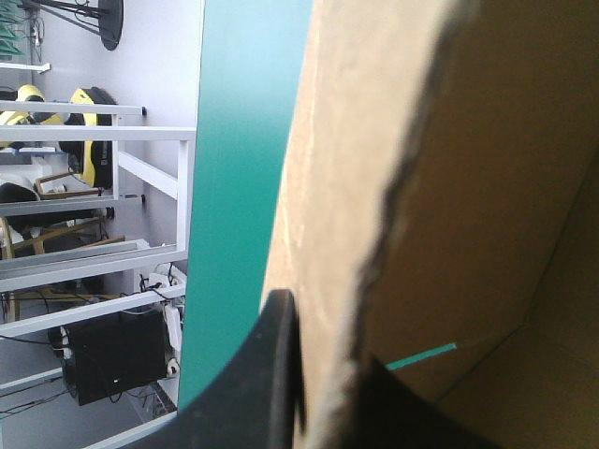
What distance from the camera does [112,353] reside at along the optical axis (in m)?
3.120

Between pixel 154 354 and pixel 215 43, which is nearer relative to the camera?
pixel 215 43

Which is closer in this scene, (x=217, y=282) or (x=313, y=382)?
(x=313, y=382)

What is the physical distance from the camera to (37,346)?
11.205 ft

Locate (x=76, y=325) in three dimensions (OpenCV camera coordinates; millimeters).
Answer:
(-1415, 799, 3010)

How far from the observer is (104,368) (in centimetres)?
310.6

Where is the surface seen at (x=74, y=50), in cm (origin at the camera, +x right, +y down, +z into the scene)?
(-184.6, -126.4, 389.7)

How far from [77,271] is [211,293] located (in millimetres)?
2547

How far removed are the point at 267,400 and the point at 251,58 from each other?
16.29 inches

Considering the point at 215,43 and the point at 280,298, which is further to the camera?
the point at 215,43

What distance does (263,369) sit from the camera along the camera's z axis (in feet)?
0.261

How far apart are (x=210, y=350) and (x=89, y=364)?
291.8 centimetres

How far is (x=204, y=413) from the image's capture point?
2.64 inches

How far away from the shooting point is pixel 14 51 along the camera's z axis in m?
4.188

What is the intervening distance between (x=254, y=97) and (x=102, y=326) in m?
3.030

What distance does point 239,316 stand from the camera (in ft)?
1.670

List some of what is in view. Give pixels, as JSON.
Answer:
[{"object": "board", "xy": [487, 187]}]

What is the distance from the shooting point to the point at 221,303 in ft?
1.768
